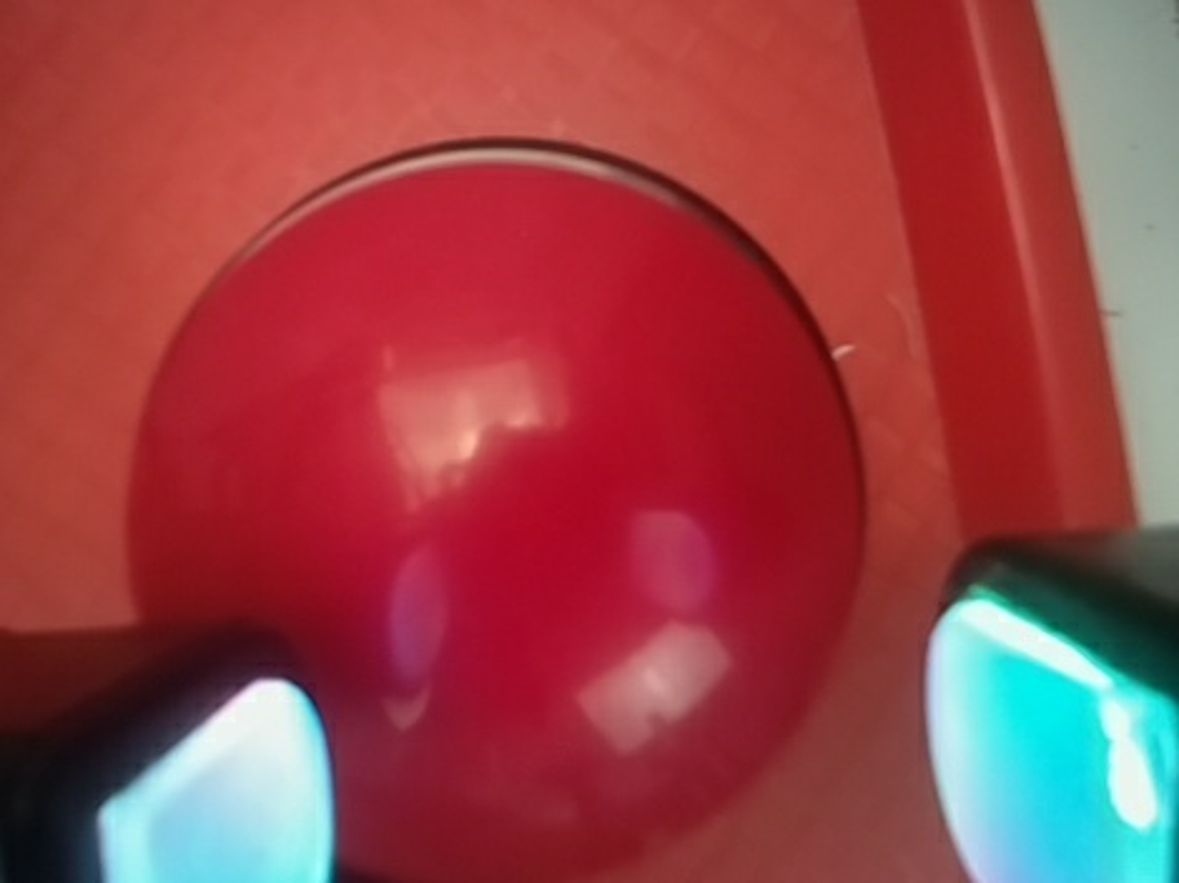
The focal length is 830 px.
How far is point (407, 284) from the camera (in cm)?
7.5
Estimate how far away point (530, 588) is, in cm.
7.5
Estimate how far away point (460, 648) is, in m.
0.075
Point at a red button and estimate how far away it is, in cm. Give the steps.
Pixel: (502, 515)
Edge pixels: (276, 227), (746, 782)
Span in pixels = √((746 − 276)² + (782 − 227)²) = 727 px
Physical span ≈ 7.1 cm
Depth = focal length × physical span / span in pixels = 830 × 7.1 / 727 = 8.1 cm
